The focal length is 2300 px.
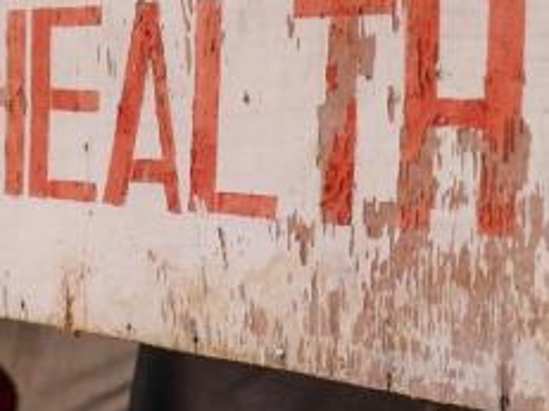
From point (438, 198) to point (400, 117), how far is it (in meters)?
0.06

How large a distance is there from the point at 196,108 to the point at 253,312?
0.15 m

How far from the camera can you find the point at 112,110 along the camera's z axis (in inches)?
66.4

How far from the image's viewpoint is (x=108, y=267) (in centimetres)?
170

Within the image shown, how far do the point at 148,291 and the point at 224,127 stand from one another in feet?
0.50

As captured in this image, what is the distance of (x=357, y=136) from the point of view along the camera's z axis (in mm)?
1482

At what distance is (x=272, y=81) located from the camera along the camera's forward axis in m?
1.55

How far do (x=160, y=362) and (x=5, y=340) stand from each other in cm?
494

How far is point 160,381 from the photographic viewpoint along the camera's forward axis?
2.66 m

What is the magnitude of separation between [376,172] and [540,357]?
18 cm

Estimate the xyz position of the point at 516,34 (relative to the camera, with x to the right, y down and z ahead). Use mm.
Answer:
(140, -100, 1376)

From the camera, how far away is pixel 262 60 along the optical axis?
1.55 metres

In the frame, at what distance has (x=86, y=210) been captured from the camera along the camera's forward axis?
1716mm

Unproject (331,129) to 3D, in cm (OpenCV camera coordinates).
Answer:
(4, -5, 150)

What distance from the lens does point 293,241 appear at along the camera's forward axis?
60.4 inches

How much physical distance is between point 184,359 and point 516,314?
1.30 m

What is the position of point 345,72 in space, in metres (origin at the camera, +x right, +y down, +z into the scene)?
(0.05, -0.09, 1.49)

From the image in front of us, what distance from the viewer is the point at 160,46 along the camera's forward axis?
5.42 ft
